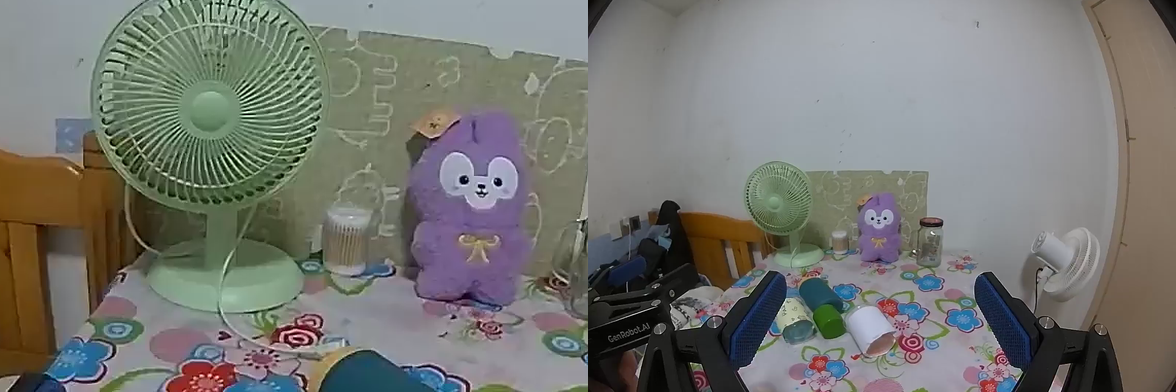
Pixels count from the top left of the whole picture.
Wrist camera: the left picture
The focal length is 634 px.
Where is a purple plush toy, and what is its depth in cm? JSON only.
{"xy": [472, 210], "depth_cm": 68.5}
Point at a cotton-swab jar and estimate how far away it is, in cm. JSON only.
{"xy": [348, 239], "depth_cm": 75.0}
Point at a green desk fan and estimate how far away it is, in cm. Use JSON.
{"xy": [215, 138], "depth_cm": 54.6}
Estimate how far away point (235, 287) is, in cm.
64.9
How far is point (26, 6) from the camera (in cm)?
71.6
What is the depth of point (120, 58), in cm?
53.6
